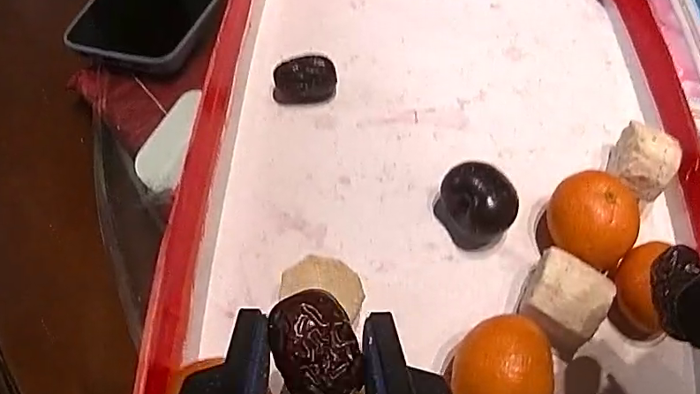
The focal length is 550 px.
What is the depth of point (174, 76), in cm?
26.3
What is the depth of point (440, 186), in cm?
21.1
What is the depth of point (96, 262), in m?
0.239
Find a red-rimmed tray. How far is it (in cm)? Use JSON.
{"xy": [509, 51], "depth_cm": 24.8}
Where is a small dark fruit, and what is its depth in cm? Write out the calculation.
Pixel: (476, 203)
Edge pixels: (451, 168), (499, 236)
Apparent size = √((499 − 451)² + (236 − 168)²) = 83 px
True size ≈ 3.0 cm
Depth = focal length × true size ÷ apparent size = 550 × 3.0 ÷ 83 = 19.9 cm
